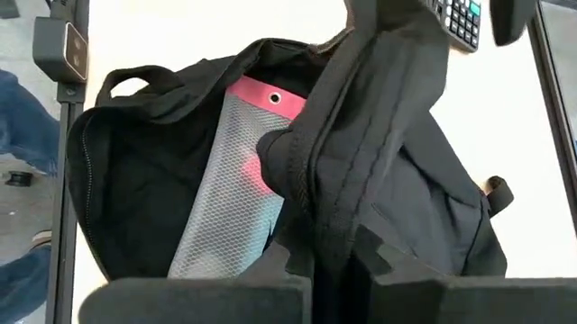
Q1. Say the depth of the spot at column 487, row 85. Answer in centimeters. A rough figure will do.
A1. About 50 centimeters

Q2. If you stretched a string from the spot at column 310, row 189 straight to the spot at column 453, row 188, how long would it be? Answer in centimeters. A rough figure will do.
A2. About 35 centimeters

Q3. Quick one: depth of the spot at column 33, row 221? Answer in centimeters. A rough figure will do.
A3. About 92 centimeters

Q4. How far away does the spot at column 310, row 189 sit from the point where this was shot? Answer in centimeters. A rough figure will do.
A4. About 8 centimeters

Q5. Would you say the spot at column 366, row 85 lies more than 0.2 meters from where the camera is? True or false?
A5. False

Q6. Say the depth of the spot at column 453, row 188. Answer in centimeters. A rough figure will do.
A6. About 37 centimeters

